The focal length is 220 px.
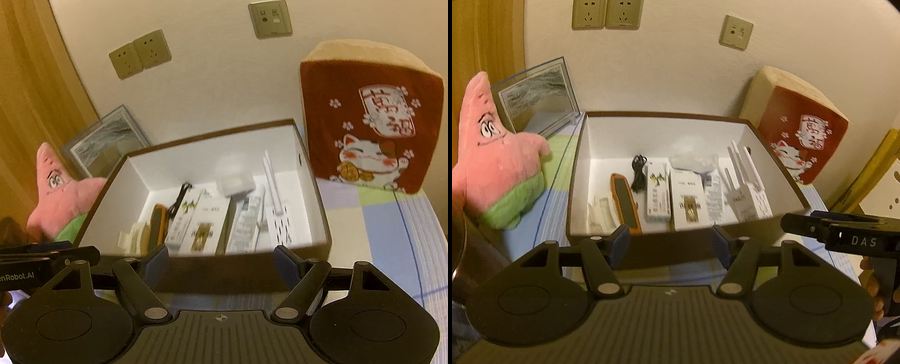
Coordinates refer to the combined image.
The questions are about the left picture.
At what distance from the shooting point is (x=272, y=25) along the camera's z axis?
0.40 m

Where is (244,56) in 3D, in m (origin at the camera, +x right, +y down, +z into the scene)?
(0.047, -0.294, 0.460)

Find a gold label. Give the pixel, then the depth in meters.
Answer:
(207, 227), 0.333 meters

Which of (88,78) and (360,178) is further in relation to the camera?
(88,78)

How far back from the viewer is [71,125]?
500 mm

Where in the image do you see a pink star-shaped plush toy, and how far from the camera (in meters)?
[63,194], 0.365 meters

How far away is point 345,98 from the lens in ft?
0.89

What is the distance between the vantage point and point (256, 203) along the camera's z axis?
1.193ft

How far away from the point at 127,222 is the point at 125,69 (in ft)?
1.33

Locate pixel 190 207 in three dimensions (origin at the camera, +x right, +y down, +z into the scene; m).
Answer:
(-0.058, 0.045, 0.388)

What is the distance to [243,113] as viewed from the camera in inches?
22.15

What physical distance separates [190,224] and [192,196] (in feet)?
0.23

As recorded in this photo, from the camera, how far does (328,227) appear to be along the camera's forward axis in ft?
0.63

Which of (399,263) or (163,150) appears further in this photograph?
(163,150)

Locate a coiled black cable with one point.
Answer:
(178,201)

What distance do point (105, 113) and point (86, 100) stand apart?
80 millimetres

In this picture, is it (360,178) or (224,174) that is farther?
(224,174)

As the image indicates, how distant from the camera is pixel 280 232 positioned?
259mm

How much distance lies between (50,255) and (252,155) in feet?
1.16

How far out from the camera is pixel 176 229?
361 mm
